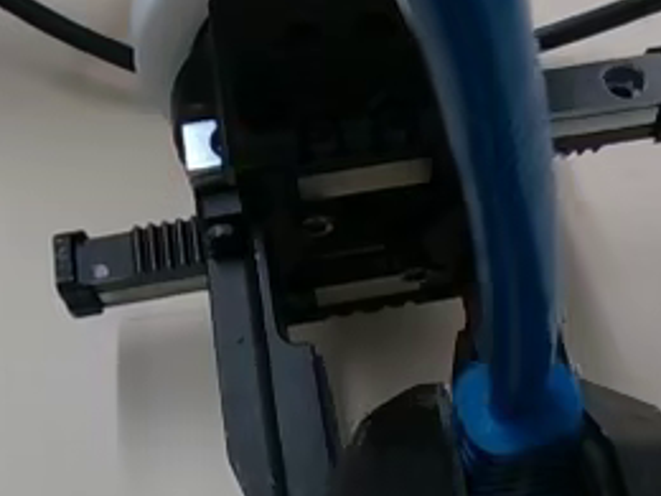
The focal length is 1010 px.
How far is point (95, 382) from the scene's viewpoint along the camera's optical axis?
19.7 cm

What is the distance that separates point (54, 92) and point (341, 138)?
13.8 cm

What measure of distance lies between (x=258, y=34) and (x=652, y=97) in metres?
0.07

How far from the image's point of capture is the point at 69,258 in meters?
0.17

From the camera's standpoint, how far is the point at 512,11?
0.06 m

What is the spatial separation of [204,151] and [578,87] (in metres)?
0.07

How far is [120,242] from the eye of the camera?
164 mm

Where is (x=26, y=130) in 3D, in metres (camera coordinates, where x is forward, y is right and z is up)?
(0.246, -0.072, 0.027)

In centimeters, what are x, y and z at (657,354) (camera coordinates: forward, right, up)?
(19.0, 6.3, -2.1)

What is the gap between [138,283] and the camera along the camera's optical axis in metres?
0.16

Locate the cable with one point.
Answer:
(491, 199)

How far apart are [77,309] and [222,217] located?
0.04m

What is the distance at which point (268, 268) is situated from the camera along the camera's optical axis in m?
0.14

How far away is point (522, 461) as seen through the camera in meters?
0.08

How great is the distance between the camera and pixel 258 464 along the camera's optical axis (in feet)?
0.41
